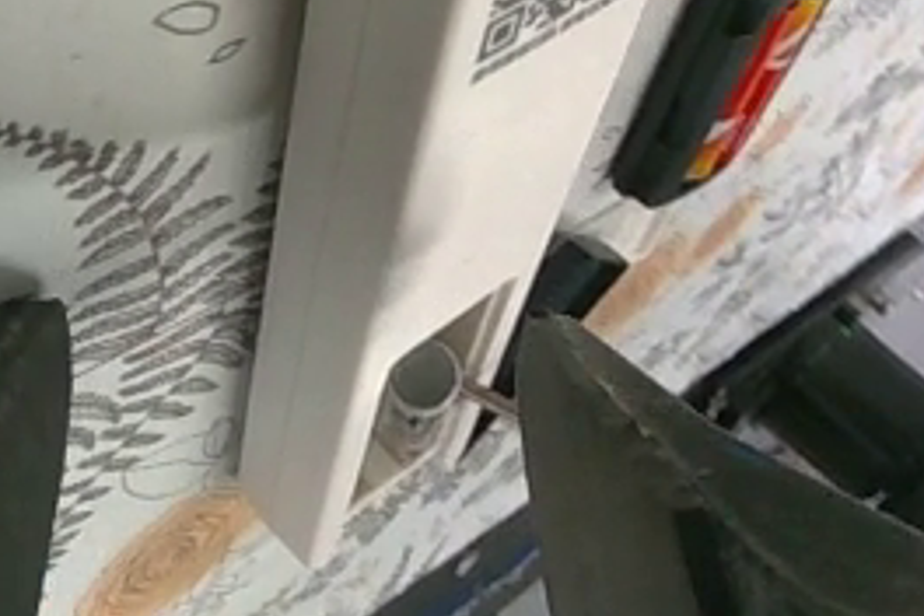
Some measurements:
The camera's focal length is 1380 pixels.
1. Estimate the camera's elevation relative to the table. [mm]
The camera is at 74 millimeters.
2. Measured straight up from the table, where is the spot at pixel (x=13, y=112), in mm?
Its height is 0 millimeters.
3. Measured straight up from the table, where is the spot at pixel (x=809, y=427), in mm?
It's 31 millimeters up.
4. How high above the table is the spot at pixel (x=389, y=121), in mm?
It's 17 millimeters up.
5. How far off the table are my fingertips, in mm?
The tips are 20 millimeters up.
